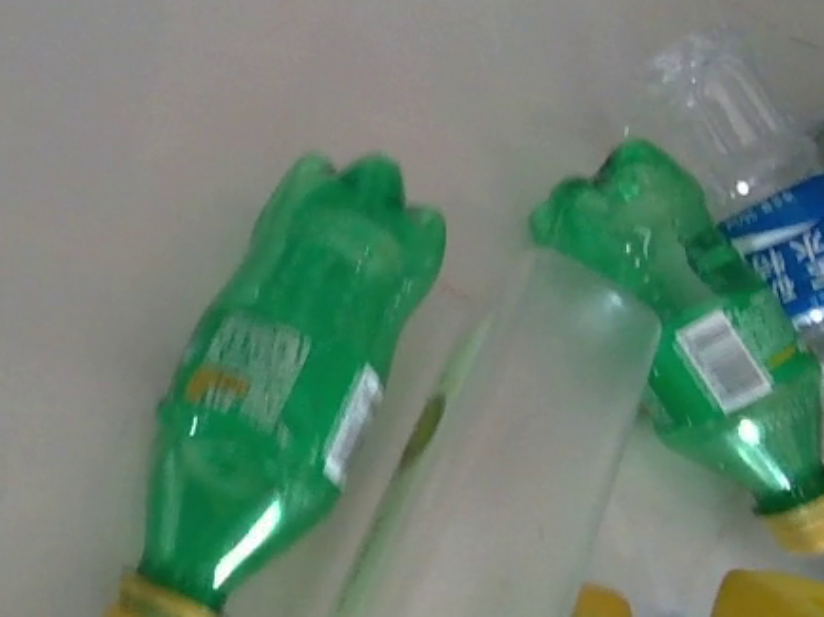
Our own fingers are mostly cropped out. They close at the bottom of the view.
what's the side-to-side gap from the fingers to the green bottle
left 1.2 centimetres
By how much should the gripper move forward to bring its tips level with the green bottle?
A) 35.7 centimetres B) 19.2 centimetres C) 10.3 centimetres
C
